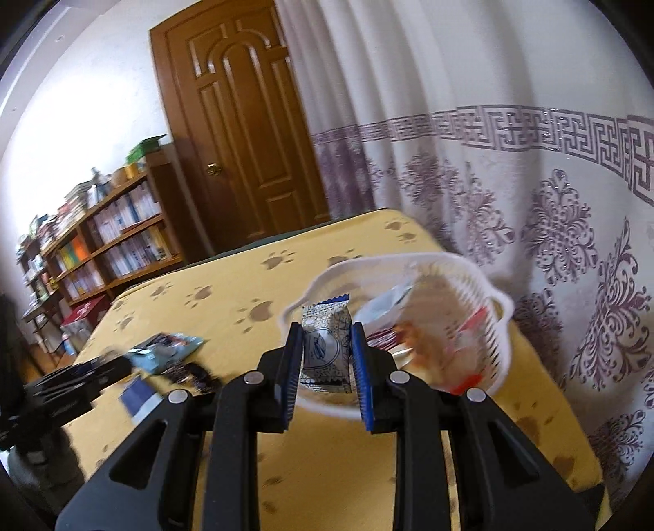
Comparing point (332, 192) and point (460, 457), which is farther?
point (332, 192)

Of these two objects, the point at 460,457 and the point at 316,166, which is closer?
the point at 460,457

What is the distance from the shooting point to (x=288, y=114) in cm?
114.7

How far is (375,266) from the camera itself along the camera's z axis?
0.847 feet

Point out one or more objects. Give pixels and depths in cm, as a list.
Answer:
- white basket (505, 323): 14.1 cm
- small white-and-blue snack packet (325, 343): 11.2 cm

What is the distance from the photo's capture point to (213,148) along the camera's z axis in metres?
1.20

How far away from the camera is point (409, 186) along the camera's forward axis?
50.4cm

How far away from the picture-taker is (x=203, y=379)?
0.773 ft

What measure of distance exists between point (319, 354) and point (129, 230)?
1587 mm

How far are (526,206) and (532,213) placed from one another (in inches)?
0.91

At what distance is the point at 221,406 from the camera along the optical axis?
0.06 metres

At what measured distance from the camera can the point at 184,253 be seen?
4.047 feet

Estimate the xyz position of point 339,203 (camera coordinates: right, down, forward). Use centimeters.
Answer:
(6.9, -28.3, 108.1)

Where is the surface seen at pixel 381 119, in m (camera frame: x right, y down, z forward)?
(0.154, -0.403, 0.582)

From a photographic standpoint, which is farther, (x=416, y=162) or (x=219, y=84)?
(x=219, y=84)

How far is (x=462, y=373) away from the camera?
0.459 ft

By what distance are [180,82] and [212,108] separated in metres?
0.30

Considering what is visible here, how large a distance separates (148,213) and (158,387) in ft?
4.23
